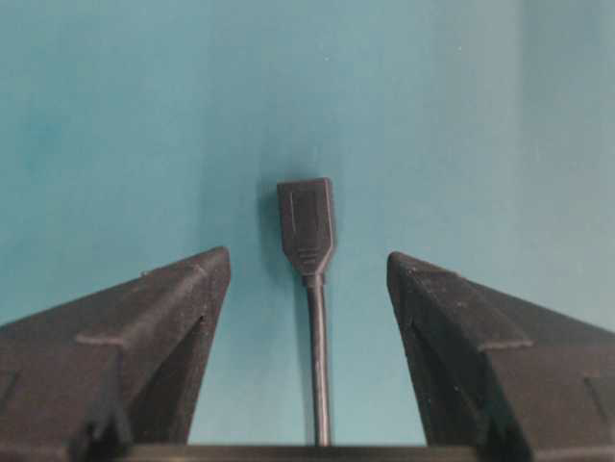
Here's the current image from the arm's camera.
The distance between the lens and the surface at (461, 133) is 206mm.
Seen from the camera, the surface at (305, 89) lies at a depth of 205mm.
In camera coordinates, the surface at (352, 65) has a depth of 205mm.
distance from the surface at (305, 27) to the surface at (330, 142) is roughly 40mm
